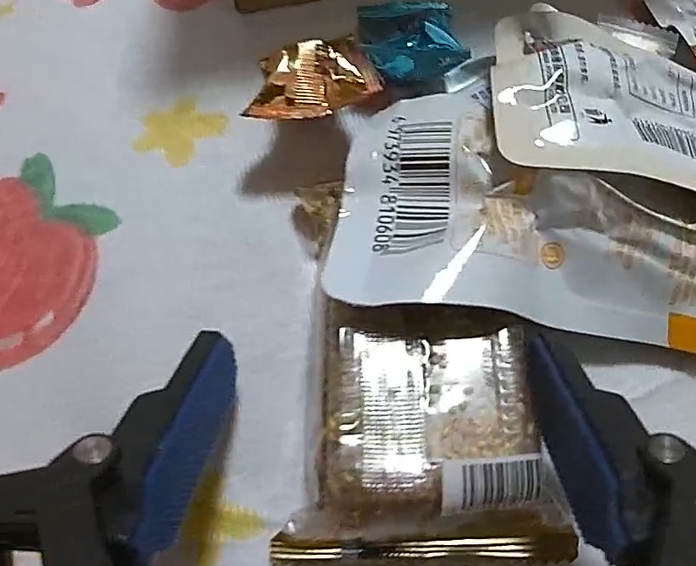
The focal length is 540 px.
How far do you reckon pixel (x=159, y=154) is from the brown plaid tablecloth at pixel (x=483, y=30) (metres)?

not in frame

